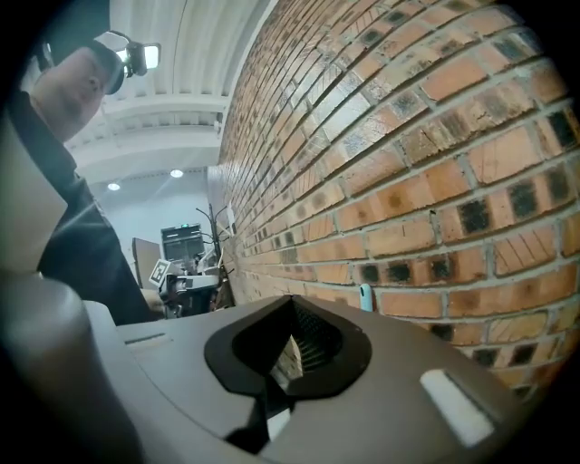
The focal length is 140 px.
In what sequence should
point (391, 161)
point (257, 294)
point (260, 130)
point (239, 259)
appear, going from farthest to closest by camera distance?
1. point (239, 259)
2. point (257, 294)
3. point (260, 130)
4. point (391, 161)

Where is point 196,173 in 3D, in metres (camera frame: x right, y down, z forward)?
(-4.758, -2.858, 5.880)

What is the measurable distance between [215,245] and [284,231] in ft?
3.412

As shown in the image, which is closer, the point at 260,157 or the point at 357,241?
the point at 357,241

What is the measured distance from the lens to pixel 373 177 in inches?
8.08

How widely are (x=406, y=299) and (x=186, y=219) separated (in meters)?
7.253

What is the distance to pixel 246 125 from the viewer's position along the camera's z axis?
63.7 centimetres

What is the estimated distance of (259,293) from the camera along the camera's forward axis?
35.72 inches

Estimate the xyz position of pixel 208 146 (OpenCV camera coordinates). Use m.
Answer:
(-1.024, -1.058, 1.427)

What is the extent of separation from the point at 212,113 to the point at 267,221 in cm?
187.4

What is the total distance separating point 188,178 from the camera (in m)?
5.648

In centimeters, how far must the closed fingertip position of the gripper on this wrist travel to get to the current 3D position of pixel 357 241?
20.8

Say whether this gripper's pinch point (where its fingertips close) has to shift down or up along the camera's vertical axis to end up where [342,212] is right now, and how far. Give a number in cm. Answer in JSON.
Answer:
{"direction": "up", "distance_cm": 8.9}

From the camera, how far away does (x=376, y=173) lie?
0.657 feet

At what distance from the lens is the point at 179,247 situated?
5247mm

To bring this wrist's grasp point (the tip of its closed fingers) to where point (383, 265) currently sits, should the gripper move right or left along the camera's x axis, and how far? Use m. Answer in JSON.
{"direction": "right", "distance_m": 0.178}

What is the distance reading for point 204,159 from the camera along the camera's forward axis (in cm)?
159.2

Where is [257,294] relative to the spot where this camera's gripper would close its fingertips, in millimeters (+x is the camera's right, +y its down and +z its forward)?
(-232, 439, 847)

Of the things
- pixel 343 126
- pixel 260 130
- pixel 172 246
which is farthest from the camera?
pixel 172 246

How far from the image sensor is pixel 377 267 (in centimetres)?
22.6

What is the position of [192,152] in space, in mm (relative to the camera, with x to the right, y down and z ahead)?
(-1239, -983, 1391)

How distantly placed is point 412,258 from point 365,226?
9.9 cm

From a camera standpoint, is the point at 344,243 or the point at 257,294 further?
the point at 257,294

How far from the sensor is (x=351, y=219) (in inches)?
10.24

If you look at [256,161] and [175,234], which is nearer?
[256,161]

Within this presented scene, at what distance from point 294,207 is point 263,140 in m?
0.348

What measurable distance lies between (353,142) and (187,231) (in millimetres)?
7220
